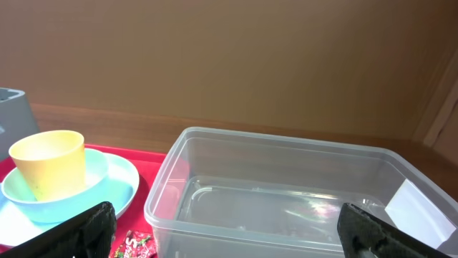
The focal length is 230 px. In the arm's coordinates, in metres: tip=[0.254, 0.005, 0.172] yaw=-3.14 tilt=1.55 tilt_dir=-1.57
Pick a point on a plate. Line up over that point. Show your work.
Plate: at (21, 229)
Going straight down, the gripper lands: below the picture
Offset right in the picture ≈ -0.231 m
Offset up in the picture ≈ 0.125 m
Picture right, in the arm's axes = (cos(yaw), sin(yaw)) = (cos(-3.14), sin(-3.14)) = (-1.000, -0.002)
Picture up, in the arm's axes = (-sin(yaw), cos(yaw)) = (0.002, -1.000)
Move = offset right · picture right + offset up · picture up = -0.231 · (-1.000, -0.002) + 0.125 · (0.002, -1.000) = (0.231, -0.125) m
Target = tip + move = (0.254, 0.005) + (0.231, -0.125) = (0.485, -0.120) m
Distance to move = √(0.231² + (-0.125)²) = 0.263 m
Lined up already (within 0.02 m)? 0.263 ≥ 0.02, so no
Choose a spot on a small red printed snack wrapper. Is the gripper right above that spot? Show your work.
Small red printed snack wrapper: at (137, 247)
Going straight down, the gripper lands: below the picture
Offset right in the picture ≈ -0.085 m
Offset up in the picture ≈ 0.107 m
Picture right, in the arm's axes = (cos(yaw), sin(yaw)) = (cos(-3.14), sin(-3.14)) = (-1.000, -0.002)
Picture up, in the arm's axes = (-sin(yaw), cos(yaw)) = (0.002, -1.000)
Move = offset right · picture right + offset up · picture up = -0.085 · (-1.000, -0.002) + 0.107 · (0.002, -1.000) = (0.085, -0.107) m
Target = tip + move = (0.254, 0.005) + (0.085, -0.107) = (0.339, -0.102) m
Distance to move = √(0.085² + (-0.107)²) = 0.137 m
Lined up (within 0.02 m)? 0.137 ≥ 0.02, so no
